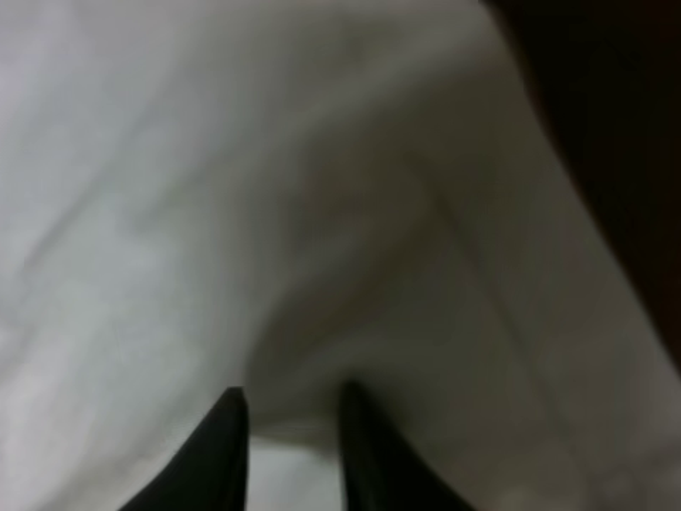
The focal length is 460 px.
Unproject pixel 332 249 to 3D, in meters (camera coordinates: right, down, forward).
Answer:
(-0.002, -0.001, 0.094)

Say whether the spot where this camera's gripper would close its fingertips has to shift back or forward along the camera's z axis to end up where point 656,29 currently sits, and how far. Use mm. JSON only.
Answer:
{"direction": "back", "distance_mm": 18}

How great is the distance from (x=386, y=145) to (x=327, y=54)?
0.071 ft

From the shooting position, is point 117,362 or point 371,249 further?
point 117,362

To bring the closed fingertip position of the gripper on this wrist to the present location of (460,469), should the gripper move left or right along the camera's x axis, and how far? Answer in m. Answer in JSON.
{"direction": "right", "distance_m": 0.033}

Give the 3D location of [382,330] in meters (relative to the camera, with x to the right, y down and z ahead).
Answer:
(0.008, 0.015, 0.094)

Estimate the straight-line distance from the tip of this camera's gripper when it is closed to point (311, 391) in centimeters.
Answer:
0.8

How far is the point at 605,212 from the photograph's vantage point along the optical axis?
81 millimetres

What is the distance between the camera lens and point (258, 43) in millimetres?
93

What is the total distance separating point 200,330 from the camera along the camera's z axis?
0.345ft

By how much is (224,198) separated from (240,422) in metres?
0.05

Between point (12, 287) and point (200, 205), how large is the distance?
6.8cm

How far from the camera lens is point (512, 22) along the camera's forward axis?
0.08 meters

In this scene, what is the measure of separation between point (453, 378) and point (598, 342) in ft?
0.08

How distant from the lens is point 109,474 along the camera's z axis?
11.8cm

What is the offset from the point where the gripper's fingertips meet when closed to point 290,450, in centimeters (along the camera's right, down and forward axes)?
(-0.1, 0.9, 0.8)

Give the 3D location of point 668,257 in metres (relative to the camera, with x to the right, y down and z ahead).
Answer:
(0.052, 0.000, 0.079)

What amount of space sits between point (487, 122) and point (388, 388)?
5.4 centimetres

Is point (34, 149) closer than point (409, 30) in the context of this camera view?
No

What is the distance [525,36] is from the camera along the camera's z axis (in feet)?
0.27

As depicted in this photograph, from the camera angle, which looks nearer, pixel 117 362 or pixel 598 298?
pixel 598 298

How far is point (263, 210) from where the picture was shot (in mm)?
97

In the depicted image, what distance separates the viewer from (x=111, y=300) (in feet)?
0.37

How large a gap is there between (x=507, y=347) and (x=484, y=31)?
56 millimetres

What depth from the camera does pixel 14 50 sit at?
0.11 meters
